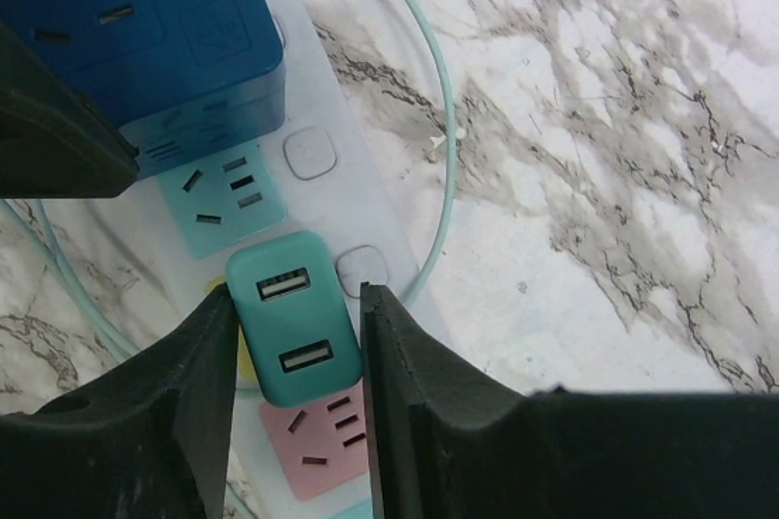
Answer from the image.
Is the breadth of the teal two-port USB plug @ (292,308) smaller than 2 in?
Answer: yes
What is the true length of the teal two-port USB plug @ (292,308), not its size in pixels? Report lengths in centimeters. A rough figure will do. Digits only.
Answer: 4
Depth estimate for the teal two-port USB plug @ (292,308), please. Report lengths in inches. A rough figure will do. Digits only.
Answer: 5
